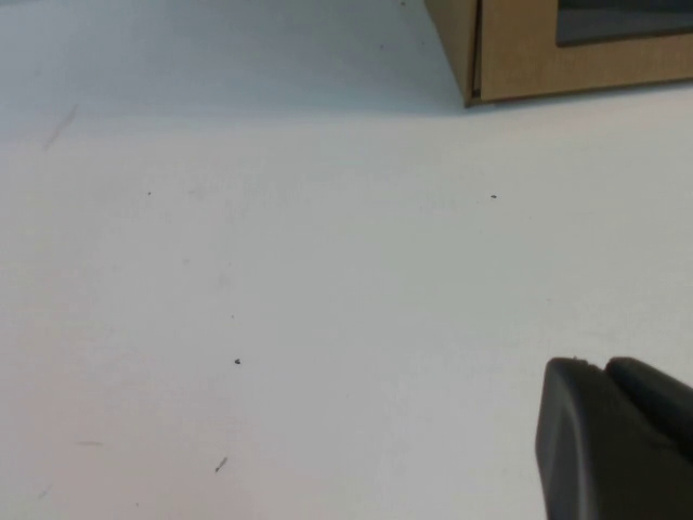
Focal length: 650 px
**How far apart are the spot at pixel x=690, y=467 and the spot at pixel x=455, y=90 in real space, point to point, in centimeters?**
40.0 centimeters.

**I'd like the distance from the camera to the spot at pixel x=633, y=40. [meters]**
0.402 meters.

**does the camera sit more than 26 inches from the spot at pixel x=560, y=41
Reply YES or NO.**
NO.

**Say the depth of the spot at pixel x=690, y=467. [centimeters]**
8.1 centimeters.

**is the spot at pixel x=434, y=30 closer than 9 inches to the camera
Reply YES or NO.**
NO.

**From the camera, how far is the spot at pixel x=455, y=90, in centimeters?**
45.1 centimeters.

